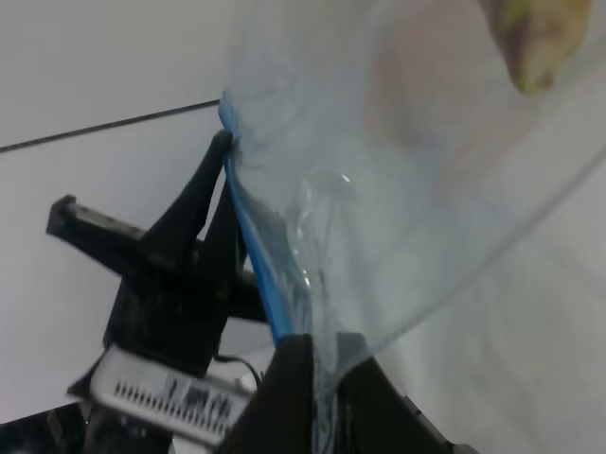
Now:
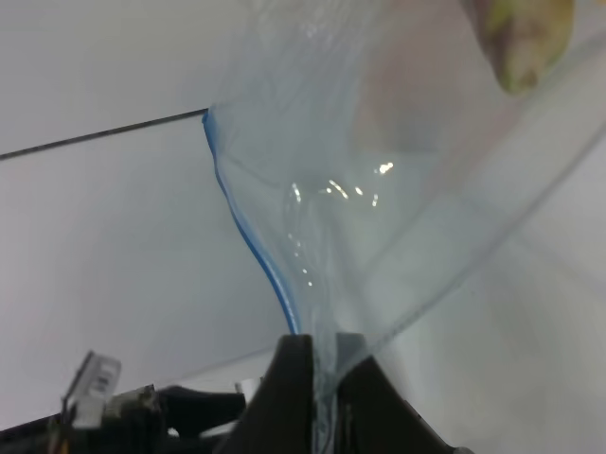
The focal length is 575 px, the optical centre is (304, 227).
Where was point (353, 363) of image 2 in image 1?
on the gripper
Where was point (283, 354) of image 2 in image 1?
on the gripper
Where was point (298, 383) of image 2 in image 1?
on the gripper
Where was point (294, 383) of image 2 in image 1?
on the gripper
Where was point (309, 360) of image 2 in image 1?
on the gripper
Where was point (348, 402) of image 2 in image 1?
on the gripper
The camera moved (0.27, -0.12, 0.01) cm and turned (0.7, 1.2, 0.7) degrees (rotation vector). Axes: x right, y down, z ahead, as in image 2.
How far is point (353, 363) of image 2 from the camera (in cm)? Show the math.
Match in image 1: it moves with the camera, so can't triangulate
Depth by eye ≈ 10.1 cm
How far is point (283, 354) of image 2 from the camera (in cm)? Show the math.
Match in image 1: it moves with the camera, so can't triangulate
Depth by eye ≈ 10.5 cm
